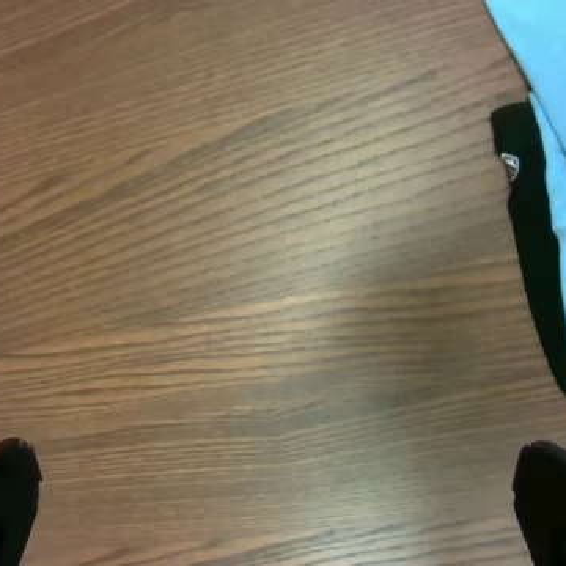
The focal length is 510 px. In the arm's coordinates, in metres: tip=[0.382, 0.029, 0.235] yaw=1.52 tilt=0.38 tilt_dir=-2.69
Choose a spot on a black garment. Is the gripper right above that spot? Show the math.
Black garment: pixel (511, 118)
Where the gripper would land: (346, 298)
Gap right in the image ~ 0.093 m
Gap up in the image ~ 0.109 m
Image right, in the arm's axes = (cos(yaw), sin(yaw)) = (cos(1.52), sin(1.52)) = (0.051, 0.999)
Image up, in the arm's axes = (-sin(yaw), cos(yaw)) = (-0.999, 0.051)
Move = gap right * image right + gap up * image up = 0.093 * (0.051, 0.999) + 0.109 * (-0.999, 0.051) = (-0.104, 0.098) m
Target = tip + move = (0.382, 0.029) + (-0.104, 0.098) = (0.278, 0.127) m
Distance to move = sqrt((-0.104)**2 + 0.098**2) = 0.143 m
Lined up (within 0.02 m)? 0.143 >= 0.02, so no
